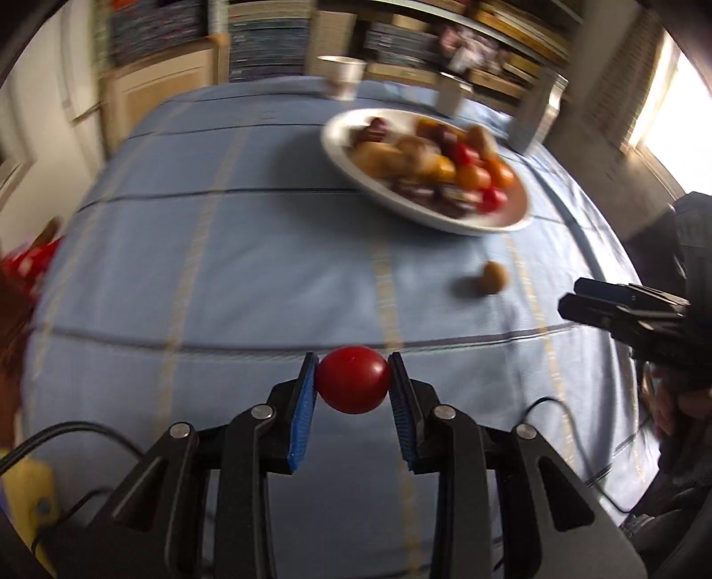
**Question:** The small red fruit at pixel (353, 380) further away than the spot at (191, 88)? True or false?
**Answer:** False

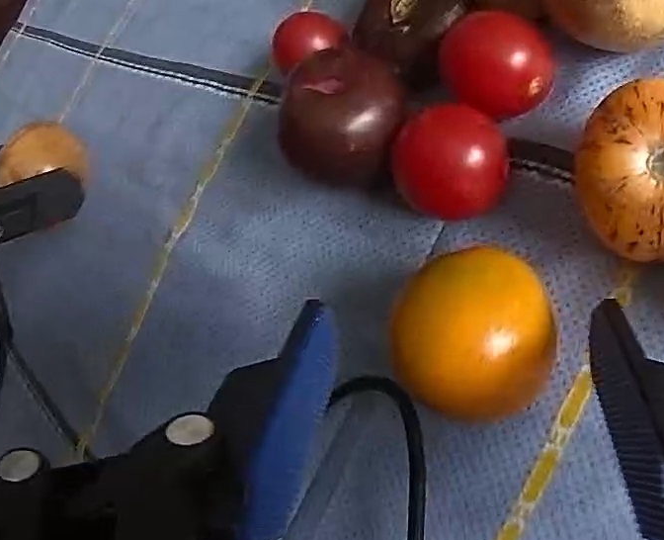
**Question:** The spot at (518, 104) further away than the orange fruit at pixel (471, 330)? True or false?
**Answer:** True

